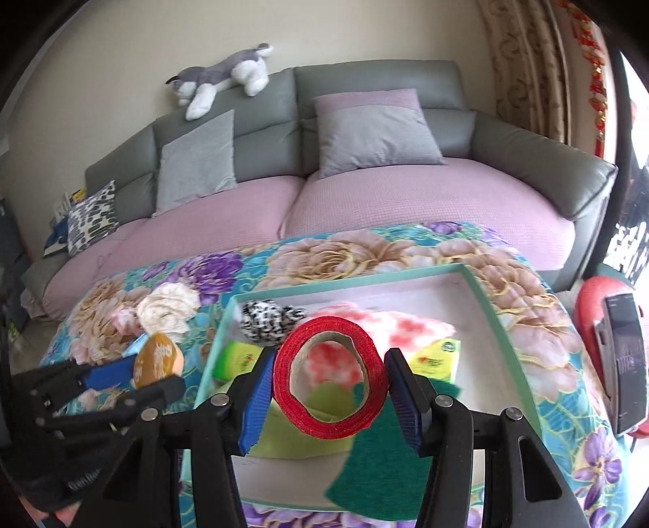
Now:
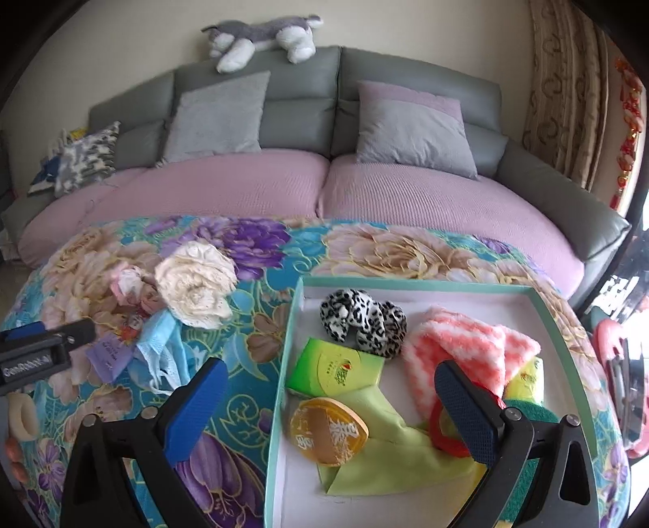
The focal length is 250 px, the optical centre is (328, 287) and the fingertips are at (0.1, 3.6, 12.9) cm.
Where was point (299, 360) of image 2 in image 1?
[220, 358]
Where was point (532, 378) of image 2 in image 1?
[435, 362]
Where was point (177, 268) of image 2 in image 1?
[152, 304]
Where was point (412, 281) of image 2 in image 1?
[327, 283]
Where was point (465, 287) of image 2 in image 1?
[378, 278]
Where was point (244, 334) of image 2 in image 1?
[200, 345]
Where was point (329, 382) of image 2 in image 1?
[236, 371]
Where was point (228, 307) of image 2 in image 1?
[186, 326]
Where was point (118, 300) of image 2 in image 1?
[120, 332]
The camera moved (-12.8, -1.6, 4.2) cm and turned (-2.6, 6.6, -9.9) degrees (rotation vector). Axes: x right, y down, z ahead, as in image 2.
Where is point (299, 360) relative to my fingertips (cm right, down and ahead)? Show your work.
Match in image 1: (220, 358)
Lens distortion: too large to triangulate
Depth by eye ≈ 18.5 cm
Right of the camera ≈ -2.3 cm
Down from the camera ≈ 5.6 cm
From the fingertips = (right, down, depth) − fingertips = (-2.3, 5.6, 18.5) − (0.1, 3.6, 12.9) = (-2.4, 2.0, 5.6) cm
Between the fingers? no
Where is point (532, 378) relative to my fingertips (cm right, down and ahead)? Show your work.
Match in image 1: (435, 362)
Lens distortion: too large to triangulate
Depth by eye ≈ 15.9 cm
Right of the camera ≈ 18.5 cm
Down from the camera ≈ 8.3 cm
From the fingertips = (right, down, depth) − fingertips = (18.5, 8.3, 15.9) − (0.1, 3.6, 12.9) = (18.4, 4.7, 3.0) cm
Between the fingers? no
